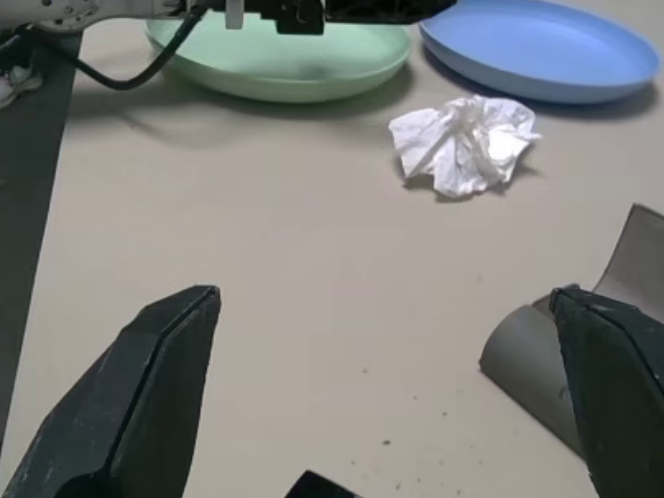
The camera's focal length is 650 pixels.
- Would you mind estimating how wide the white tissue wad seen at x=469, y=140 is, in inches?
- Just about 2.0 in.
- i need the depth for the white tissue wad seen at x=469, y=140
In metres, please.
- Its depth is about 0.351 m.
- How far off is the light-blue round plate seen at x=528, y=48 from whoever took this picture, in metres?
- Approximately 0.528 m.
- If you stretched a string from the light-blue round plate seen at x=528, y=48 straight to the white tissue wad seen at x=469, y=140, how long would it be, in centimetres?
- It comes to 22.5 cm.
